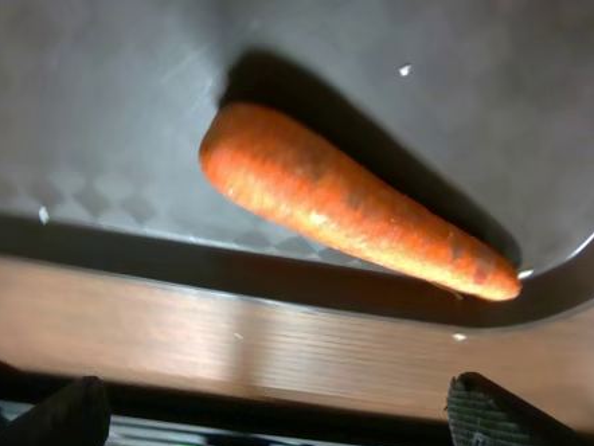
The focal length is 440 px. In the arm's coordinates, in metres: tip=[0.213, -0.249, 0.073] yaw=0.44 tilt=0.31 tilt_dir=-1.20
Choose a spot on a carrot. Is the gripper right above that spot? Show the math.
Carrot: pixel (273, 167)
Going straight down, the gripper lands at: (280, 232)
Error right in the picture ≈ -0.002 m
Error up in the picture ≈ 0.022 m
Picture right, in the arm's axes = (cos(yaw), sin(yaw)) = (cos(0.44), sin(0.44)) = (0.905, 0.426)
Picture up, in the arm's axes = (-sin(yaw), cos(yaw)) = (-0.426, 0.905)
Move = error right × picture right + error up × picture up = -0.002 × (0.905, 0.426) + 0.022 × (-0.426, 0.905) = (-0.011, 0.019) m
Goal = tip + move = (0.213, -0.249) + (-0.011, 0.019) = (0.202, -0.230) m
Length of the move = √((-0.011)² + 0.019²) = 0.022 m
Lined up (within 0.02 m)? 0.022 ≥ 0.02, so no
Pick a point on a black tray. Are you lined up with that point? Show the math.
Black tray: pixel (35, 105)
Going straight down, the gripper lands at: (280, 232)
Error right in the picture ≈ -0.080 m
Error up in the picture ≈ 0.025 m
Picture right, in the arm's axes = (cos(yaw), sin(yaw)) = (cos(0.44), sin(0.44)) = (0.905, 0.426)
Picture up, in the arm's axes = (-sin(yaw), cos(yaw)) = (-0.426, 0.905)
Move = error right × picture right + error up × picture up = -0.080 × (0.905, 0.426) + 0.025 × (-0.426, 0.905) = (-0.083, -0.011) m
Goal = tip + move = (0.213, -0.249) + (-0.083, -0.011) = (0.130, -0.260) m
Length of the move = √((-0.083)² + (-0.011)²) = 0.084 m
Lined up (within 0.02 m)? 0.084 ≥ 0.02, so no
